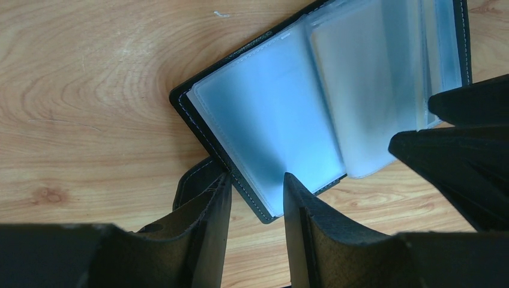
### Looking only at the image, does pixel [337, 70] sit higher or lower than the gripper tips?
higher

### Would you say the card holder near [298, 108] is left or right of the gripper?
right

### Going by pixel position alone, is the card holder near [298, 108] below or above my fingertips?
above

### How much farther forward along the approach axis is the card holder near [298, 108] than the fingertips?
roughly 2.1 cm

